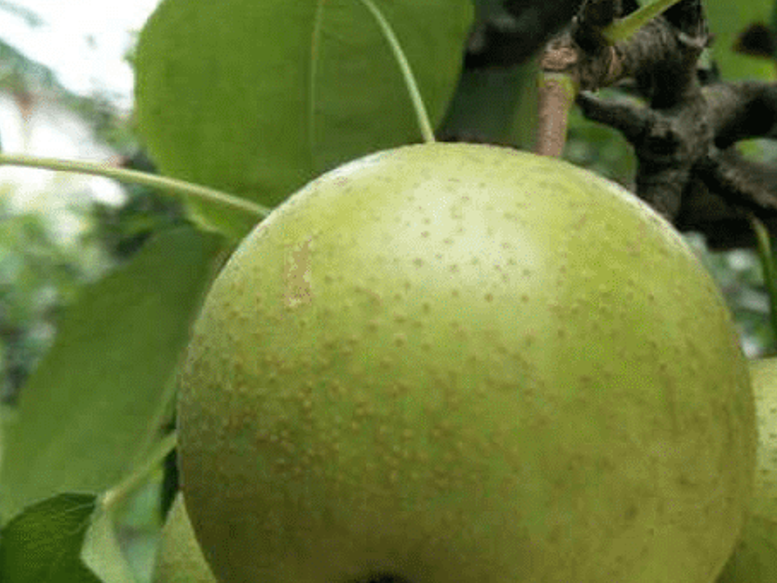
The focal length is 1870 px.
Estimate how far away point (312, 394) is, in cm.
22.1
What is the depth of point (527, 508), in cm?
21.9
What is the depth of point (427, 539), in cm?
22.1
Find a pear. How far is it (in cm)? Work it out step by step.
Pixel: (466, 426)
Edges: (190, 344), (745, 513)
Span in pixels = sqrt((745 - 190)^2 + (513 - 344)^2) = 580 px
Actual span: about 7.0 cm
Distance = focal length * actual span / span in pixels = 1870 * 7.0 / 580 = 22.6 cm
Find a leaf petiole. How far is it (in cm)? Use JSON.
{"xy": [132, 178], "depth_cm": 30.9}
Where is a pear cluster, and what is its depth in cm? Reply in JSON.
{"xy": [728, 505], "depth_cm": 23.7}
